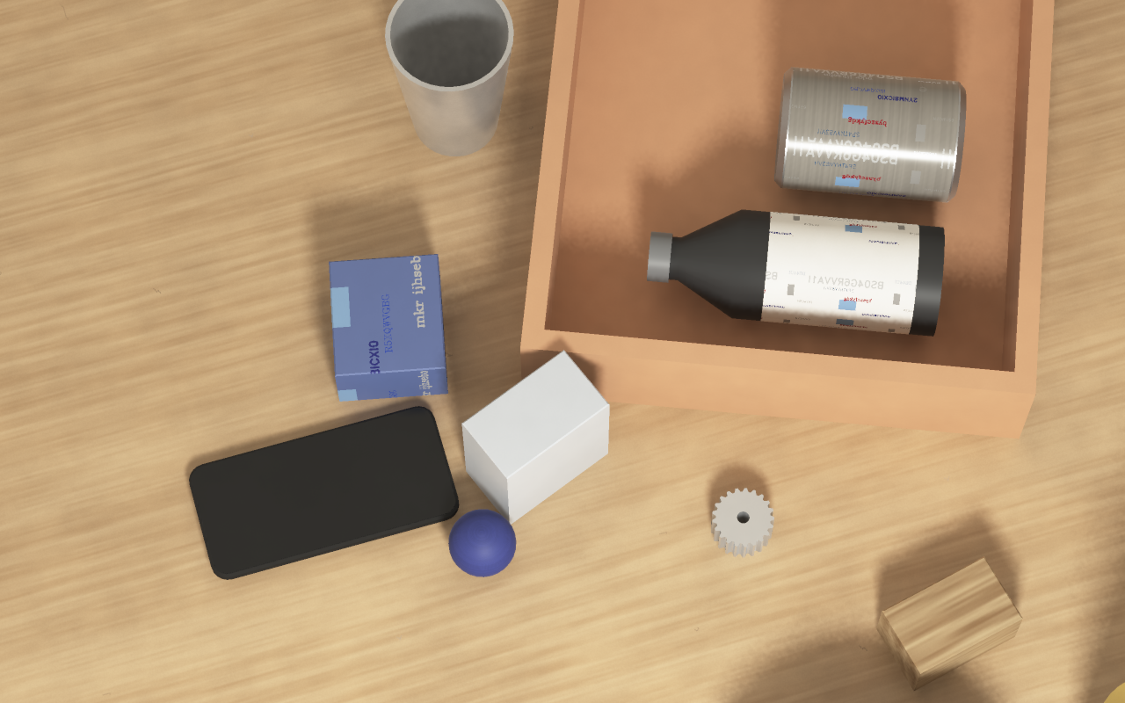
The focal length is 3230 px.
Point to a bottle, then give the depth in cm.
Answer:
(810,270), 190.9 cm

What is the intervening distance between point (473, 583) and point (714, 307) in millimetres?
228

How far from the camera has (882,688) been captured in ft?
6.180

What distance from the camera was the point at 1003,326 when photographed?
77.32 inches

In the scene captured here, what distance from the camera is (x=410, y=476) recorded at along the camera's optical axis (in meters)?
1.924

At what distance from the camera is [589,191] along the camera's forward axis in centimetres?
199.8

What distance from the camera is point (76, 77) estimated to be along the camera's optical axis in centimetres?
203.1

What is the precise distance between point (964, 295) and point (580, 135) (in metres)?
0.258

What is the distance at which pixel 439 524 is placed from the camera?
1921mm

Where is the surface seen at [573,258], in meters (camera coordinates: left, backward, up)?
(-0.007, -1.981, 0.057)

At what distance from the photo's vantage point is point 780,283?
6.271ft

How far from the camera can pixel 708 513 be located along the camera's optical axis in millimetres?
1923

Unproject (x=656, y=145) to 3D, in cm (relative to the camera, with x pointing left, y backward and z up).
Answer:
(-5.9, -200.9, 12.8)

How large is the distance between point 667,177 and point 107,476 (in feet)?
1.277

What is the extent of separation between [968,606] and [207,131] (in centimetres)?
55.9

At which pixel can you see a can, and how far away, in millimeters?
(870, 134), 1934 millimeters

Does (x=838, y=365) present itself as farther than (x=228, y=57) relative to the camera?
No
